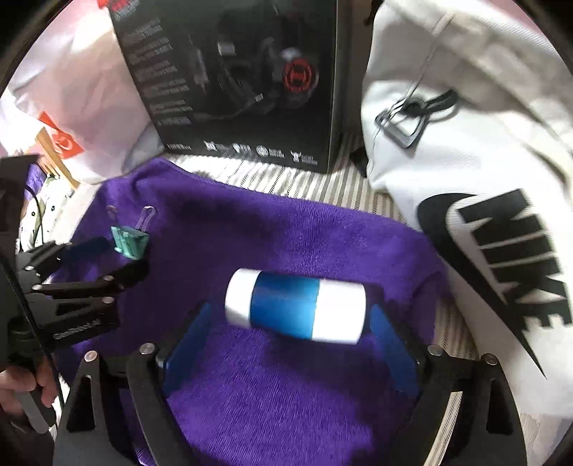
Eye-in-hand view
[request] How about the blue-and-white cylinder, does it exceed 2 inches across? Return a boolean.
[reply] False
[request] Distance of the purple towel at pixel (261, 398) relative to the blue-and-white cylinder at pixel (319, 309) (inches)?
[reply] 2.9
